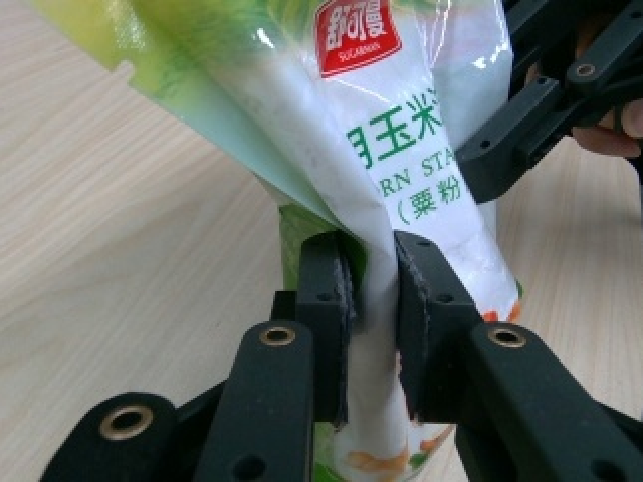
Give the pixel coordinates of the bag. x=384, y=129
